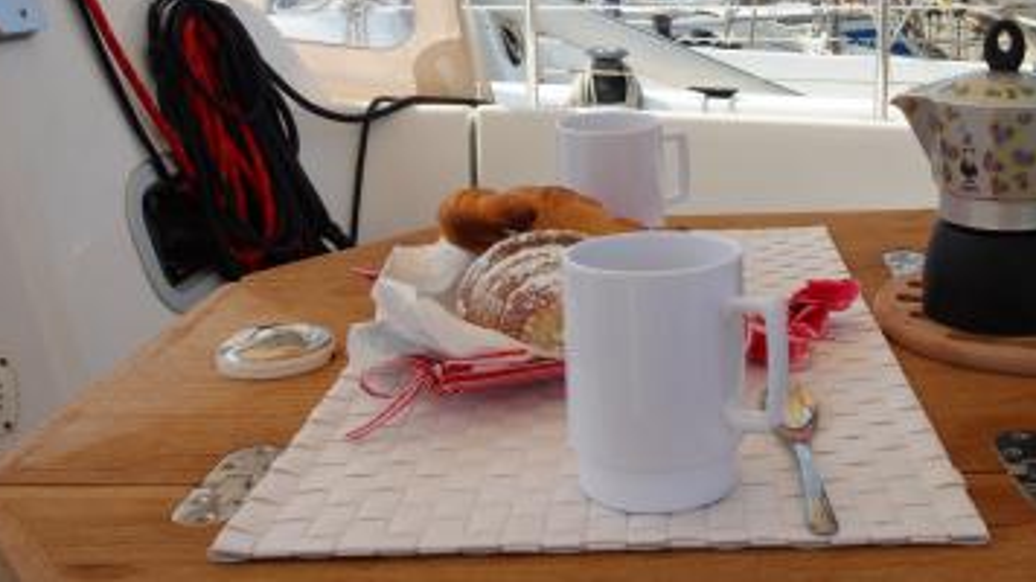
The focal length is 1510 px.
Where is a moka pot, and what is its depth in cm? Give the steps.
Position in the image: (1014, 187)
Edge pixels: (985, 333), (1022, 30)
Size in pixels = √((1022 - 985)² + (333 - 30)²) = 305 px
Actual size ≈ 16.2 cm
Depth = focal length × actual size / size in pixels = 1510 × 16.2 / 305 = 80.2 cm
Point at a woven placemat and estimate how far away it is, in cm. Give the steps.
Position in the image: (536, 472)
Edge pixels: (222, 531), (932, 432)
Size in pixels = √((932 - 222)² + (531 - 432)²) = 717 px
Actual size ≈ 31.4 cm
Depth = focal length × actual size / size in pixels = 1510 × 31.4 / 717 = 66.1 cm
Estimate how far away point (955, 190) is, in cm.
80.9
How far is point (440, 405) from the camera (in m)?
0.740
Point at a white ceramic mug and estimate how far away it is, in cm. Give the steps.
Position in the image: (662, 368)
Edge pixels: (662, 234), (662, 510)
Size in pixels = 510 - 234 = 276 px
Actual size ≈ 11.5 cm
Depth = focal length × actual size / size in pixels = 1510 × 11.5 / 276 = 62.9 cm
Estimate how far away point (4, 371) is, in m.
1.077
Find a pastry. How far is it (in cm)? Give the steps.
Position in the image: (522, 216)
Edge pixels: (440, 216), (635, 222)
Size in pixels = √((635 - 440)² + (222 - 216)²) = 195 px
Actual size ≈ 11.6 cm
Depth = focal length × actual size / size in pixels = 1510 × 11.6 / 195 = 89.8 cm
